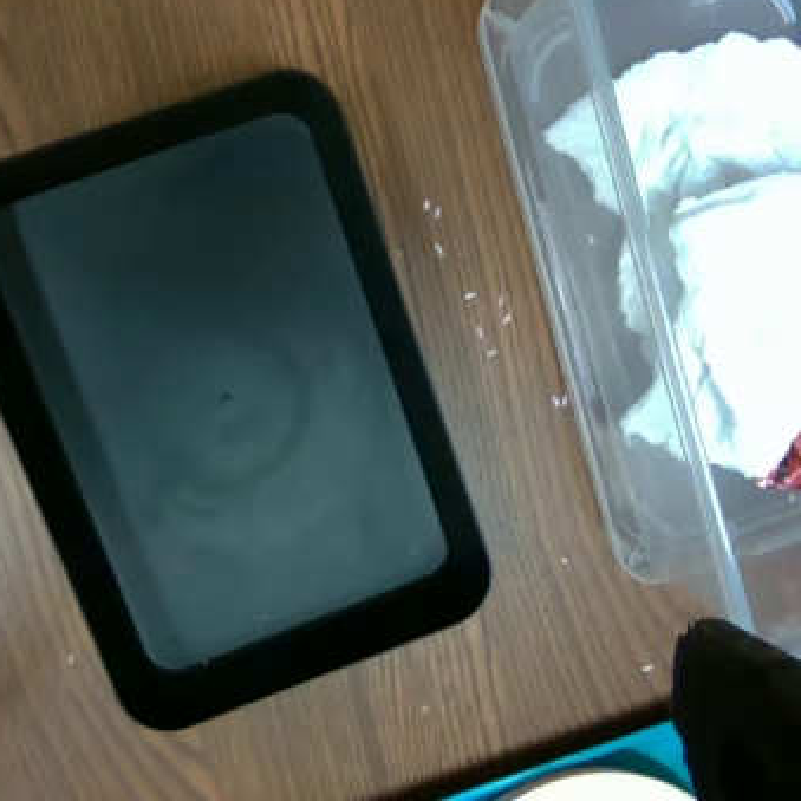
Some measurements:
L/R of the teal tray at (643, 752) w.r.t. gripper - right
end effector approach offset of the teal tray - 22.2 centimeters
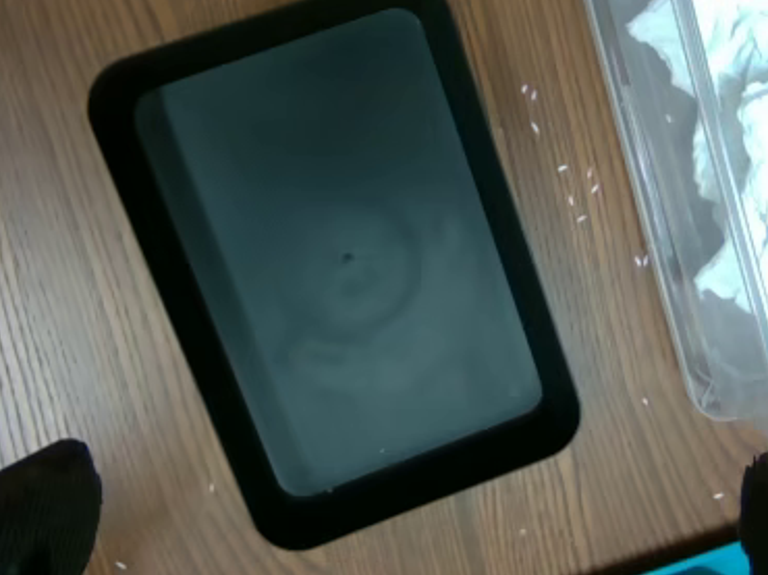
L/R of the teal tray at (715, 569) w.r.t. gripper - right
end effector approach offset of the teal tray - 22.2 centimeters
